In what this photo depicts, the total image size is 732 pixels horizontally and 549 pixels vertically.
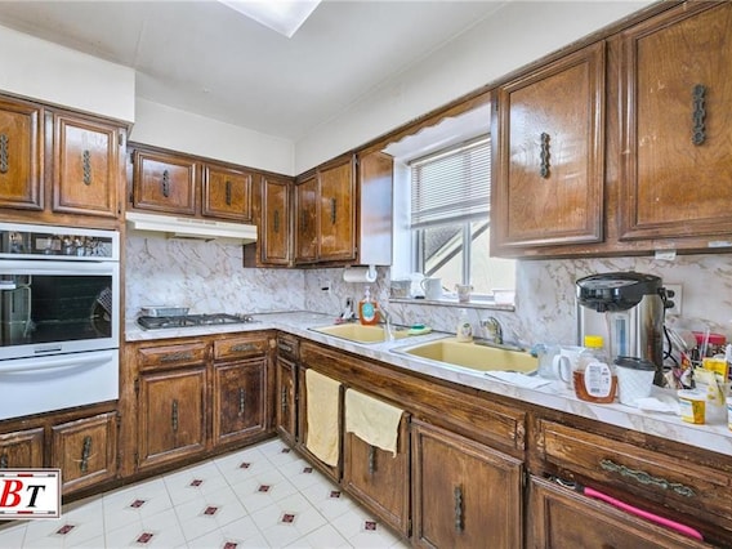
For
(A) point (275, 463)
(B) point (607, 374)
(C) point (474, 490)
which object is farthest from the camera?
(A) point (275, 463)

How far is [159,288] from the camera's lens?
274 centimetres

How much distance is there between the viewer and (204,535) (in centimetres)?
169

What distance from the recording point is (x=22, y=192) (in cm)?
173

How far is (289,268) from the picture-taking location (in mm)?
3344

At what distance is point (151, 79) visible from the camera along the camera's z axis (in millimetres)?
2193

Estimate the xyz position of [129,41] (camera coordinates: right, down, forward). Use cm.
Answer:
(-130, -127, 184)

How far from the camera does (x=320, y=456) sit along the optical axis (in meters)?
2.15

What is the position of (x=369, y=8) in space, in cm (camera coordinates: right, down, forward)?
(1, -126, 165)

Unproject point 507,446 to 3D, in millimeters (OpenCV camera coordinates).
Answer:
(506, 623, 1283)

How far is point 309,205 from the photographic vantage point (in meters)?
2.99

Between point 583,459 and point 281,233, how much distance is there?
2656 millimetres

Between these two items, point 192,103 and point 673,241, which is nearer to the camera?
point 673,241

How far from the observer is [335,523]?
5.96 ft

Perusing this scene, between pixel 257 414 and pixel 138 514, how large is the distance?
2.96 feet

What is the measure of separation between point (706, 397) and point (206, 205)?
290 centimetres

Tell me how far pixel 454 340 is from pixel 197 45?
2.20 metres

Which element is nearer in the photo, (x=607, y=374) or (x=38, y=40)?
(x=607, y=374)

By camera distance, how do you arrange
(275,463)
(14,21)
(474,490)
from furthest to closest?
1. (275,463)
2. (14,21)
3. (474,490)

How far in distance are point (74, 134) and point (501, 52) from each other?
2308mm

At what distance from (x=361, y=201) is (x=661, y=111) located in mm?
1625

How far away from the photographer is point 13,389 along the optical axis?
1.69 meters

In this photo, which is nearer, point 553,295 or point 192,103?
point 553,295
